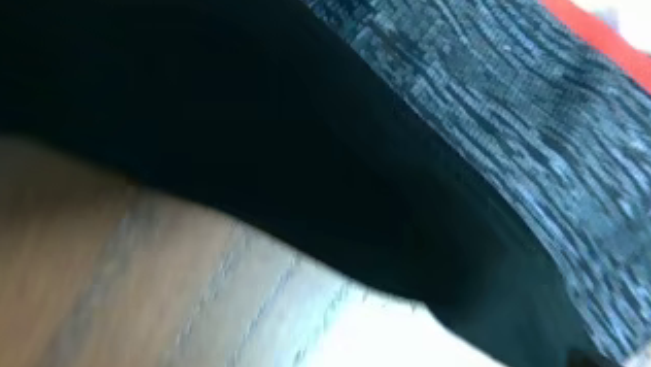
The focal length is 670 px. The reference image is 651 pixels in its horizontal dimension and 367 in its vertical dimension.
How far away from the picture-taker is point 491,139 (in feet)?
0.476

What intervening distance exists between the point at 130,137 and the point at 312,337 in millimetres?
62

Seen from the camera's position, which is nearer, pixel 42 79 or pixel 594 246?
pixel 42 79

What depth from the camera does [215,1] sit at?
13.5 centimetres

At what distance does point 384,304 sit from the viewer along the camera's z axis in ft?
0.527

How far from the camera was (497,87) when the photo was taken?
0.472 feet

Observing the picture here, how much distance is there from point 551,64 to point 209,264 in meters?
0.085

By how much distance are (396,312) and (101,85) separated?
8.5 centimetres

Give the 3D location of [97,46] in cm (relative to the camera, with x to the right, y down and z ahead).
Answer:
(-4.7, -2.8, 13.2)

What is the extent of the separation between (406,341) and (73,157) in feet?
0.290

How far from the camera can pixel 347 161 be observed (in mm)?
146

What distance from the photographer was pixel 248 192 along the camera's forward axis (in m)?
0.146

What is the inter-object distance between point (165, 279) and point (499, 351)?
0.264 ft

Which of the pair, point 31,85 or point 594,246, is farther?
point 594,246

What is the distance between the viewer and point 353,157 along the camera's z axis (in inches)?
5.73

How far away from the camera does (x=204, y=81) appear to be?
0.451ft

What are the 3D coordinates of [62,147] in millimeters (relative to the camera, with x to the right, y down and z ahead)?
(-56, -8, 137)

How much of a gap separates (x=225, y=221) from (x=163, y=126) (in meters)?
0.025

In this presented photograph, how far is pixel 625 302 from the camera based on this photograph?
0.513 feet

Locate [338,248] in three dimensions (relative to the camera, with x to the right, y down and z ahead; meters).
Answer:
(0.002, 0.014, 0.153)
